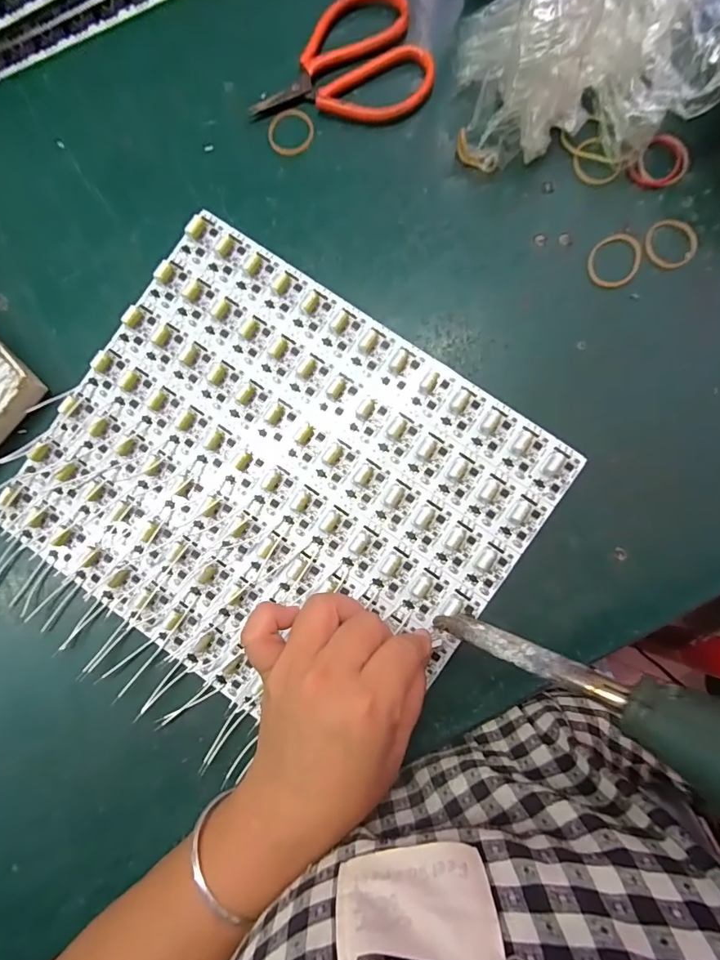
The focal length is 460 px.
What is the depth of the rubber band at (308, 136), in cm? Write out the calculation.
Edge pixels: (290, 108), (290, 157)
Actual size ≈ 3.2 cm
Apparent size = 157 − 108 = 49 px
Distance from the camera = focal length × actual size / apparent size = 460 × 3.2 / 49 = 30.0 cm
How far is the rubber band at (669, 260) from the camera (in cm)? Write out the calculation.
Edge pixels: (643, 245), (698, 245)
Actual size ≈ 3.3 cm
Apparent size = 698 − 643 = 55 px
Distance from the camera = focal length × actual size / apparent size = 460 × 3.3 / 55 = 27.6 cm
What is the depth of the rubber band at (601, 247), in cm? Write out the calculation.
Edge pixels: (614, 233), (614, 290)
Actual size ≈ 3.4 cm
Apparent size = 290 − 233 = 57 px
Distance from the camera = focal length × actual size / apparent size = 460 × 3.4 / 57 = 27.4 cm
